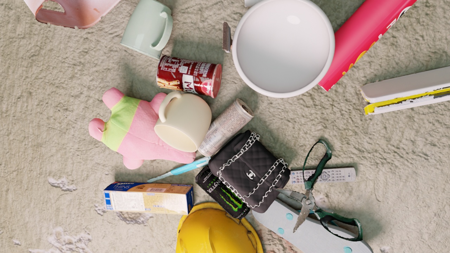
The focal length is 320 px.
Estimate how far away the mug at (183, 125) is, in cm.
65.2
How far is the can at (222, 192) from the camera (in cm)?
72.2
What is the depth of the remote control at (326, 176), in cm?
69.2
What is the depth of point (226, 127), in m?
0.662
